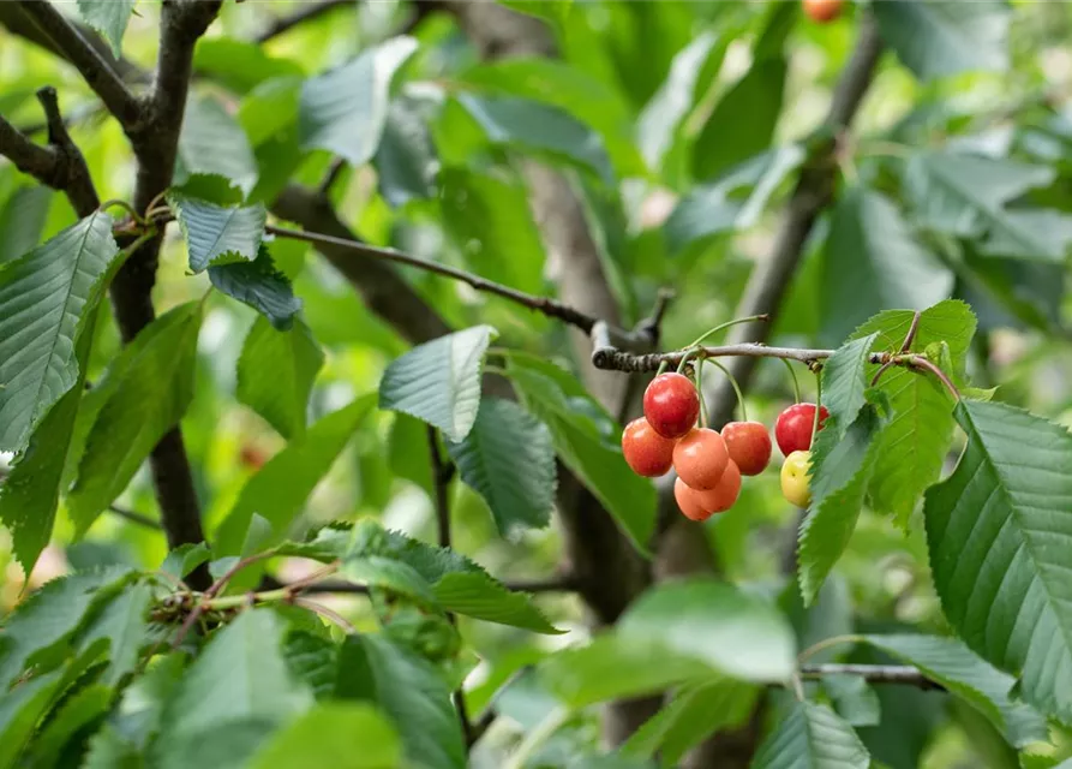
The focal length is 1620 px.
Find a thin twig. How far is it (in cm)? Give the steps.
Position in the image: (444, 270)
Opposite edges: (269, 225), (596, 319)
Size in the image = √((596 − 269)² + (319 − 225)²) = 340 px
Physical size ≈ 11.7 cm
Depth = focal length × physical size ÷ size in the image = 1620 × 11.7 ÷ 340 = 55.7 cm
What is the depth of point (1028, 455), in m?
0.458
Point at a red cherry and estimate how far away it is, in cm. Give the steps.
Position in the image: (671, 405)
Opposite edges: (670, 374), (674, 436)
Size in the image = √((674 − 670)² + (436 − 374)²) = 62 px
Physical size ≈ 1.9 cm
Depth = focal length × physical size ÷ size in the image = 1620 × 1.9 ÷ 62 = 49.6 cm
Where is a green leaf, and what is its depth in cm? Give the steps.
Position in the image: (137, 410)
Opposite edges: (77, 532), (195, 302)
Size in the image = √((195 − 77)² + (532 − 302)²) = 259 px
Physical size ≈ 8.6 cm
Depth = focal length × physical size ÷ size in the image = 1620 × 8.6 ÷ 259 = 53.8 cm
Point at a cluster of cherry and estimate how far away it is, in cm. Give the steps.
Position in the image: (716, 448)
Opposite edges: (622, 434), (809, 460)
Size in the image = √((809 − 622)² + (460 − 434)²) = 189 px
Physical size ≈ 5.8 cm
Depth = focal length × physical size ÷ size in the image = 1620 × 5.8 ÷ 189 = 49.7 cm
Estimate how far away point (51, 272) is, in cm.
48.4
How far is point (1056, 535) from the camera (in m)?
0.454
